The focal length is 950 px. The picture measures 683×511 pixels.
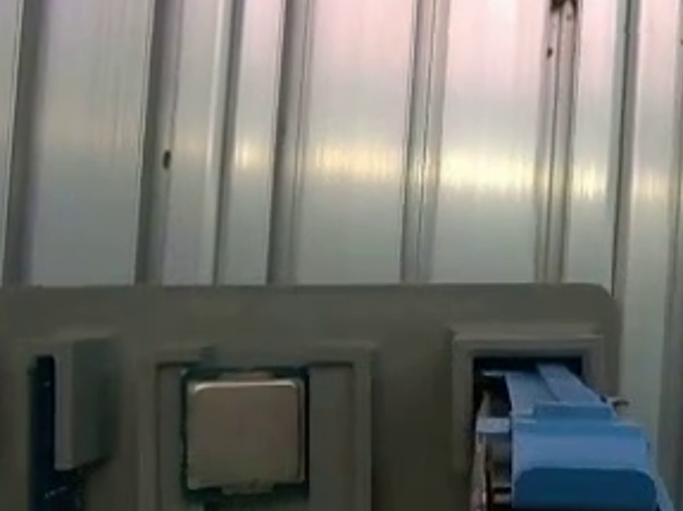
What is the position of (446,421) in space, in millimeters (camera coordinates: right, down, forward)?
(30, 48, 269)

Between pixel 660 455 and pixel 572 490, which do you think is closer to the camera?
pixel 572 490

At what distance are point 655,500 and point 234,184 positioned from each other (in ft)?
0.655

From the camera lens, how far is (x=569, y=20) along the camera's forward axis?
11.28 inches

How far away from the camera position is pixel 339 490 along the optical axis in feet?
0.880

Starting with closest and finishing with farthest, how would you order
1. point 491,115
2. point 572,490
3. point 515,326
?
1. point 572,490
2. point 515,326
3. point 491,115

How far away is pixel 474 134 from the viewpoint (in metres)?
0.283

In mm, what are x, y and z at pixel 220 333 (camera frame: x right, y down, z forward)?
(-34, 23, 280)

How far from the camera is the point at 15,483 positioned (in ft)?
0.945

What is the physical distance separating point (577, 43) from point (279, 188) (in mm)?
100

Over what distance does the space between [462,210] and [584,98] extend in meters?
0.050

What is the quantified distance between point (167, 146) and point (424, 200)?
8.0cm

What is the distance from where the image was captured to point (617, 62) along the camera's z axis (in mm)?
277

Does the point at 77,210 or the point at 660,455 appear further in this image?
the point at 77,210

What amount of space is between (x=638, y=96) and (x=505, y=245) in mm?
61

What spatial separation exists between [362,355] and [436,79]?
0.087 m

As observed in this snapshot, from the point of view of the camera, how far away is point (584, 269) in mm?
275

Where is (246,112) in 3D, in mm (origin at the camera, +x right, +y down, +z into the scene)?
(-28, -43, 295)

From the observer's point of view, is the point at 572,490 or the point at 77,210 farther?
the point at 77,210

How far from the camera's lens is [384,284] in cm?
27.6

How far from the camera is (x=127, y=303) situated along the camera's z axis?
286 mm

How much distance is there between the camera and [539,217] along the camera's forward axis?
27.9 cm

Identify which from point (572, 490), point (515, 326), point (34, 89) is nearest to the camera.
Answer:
point (572, 490)
